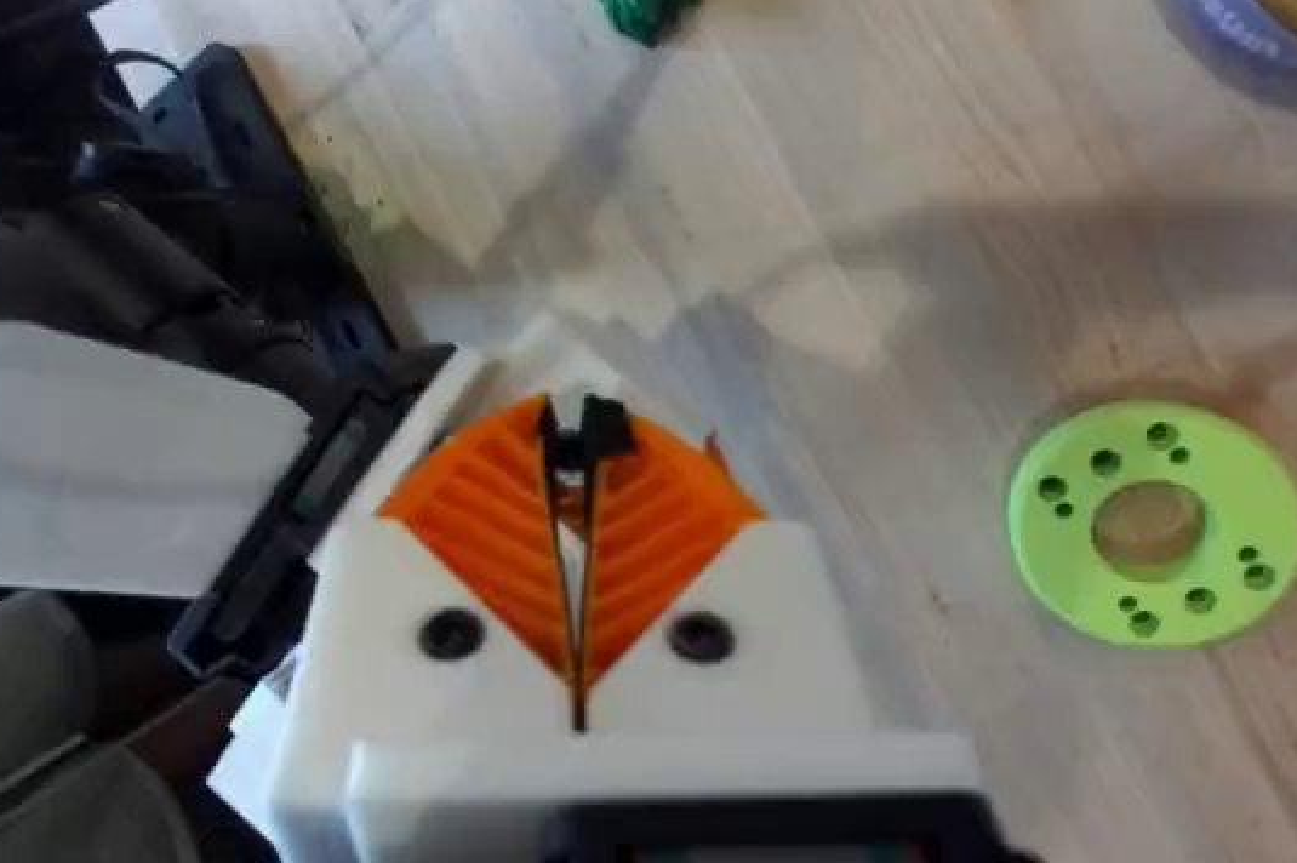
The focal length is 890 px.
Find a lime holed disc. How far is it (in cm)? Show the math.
Pixel: (1179, 599)
Edge pixels: (1156, 403), (1156, 646)
Apparent span = 646 − 403 = 243 px
Actual span ≈ 8.7 cm
Distance = focal length × actual span ÷ apparent span = 890 × 8.7 ÷ 243 = 31.9 cm
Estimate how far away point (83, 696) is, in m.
1.230
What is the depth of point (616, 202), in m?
0.380
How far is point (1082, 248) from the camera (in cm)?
32.1
